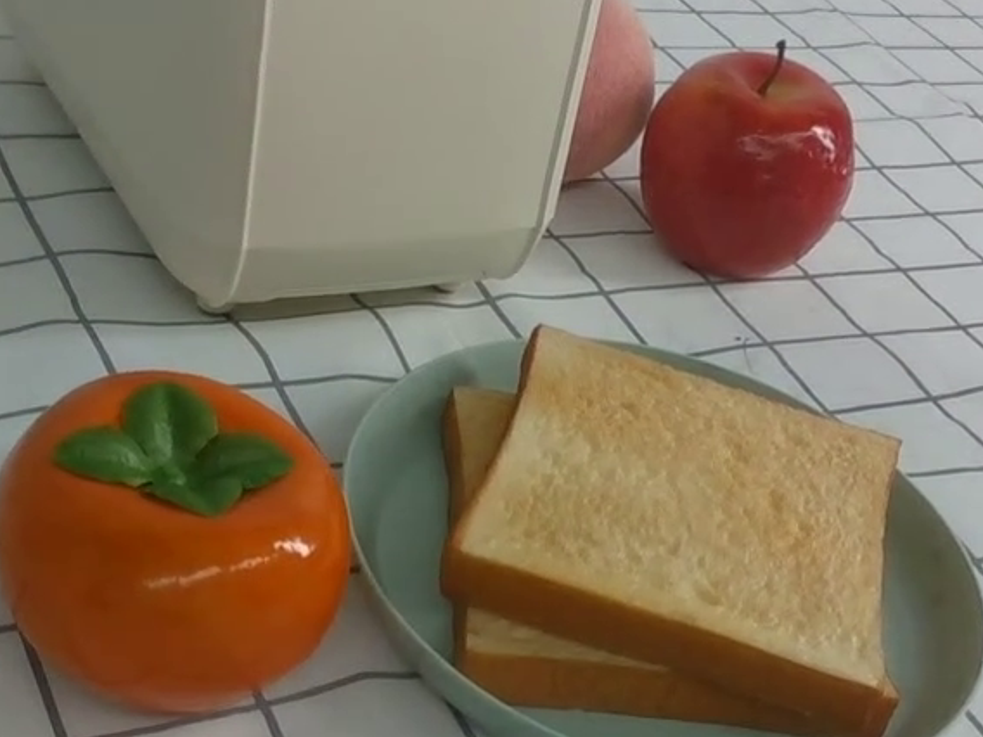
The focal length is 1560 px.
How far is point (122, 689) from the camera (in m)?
0.350
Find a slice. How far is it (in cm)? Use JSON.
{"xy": [670, 528], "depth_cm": 39.9}
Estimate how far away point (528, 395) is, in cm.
43.1
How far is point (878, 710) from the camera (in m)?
0.381
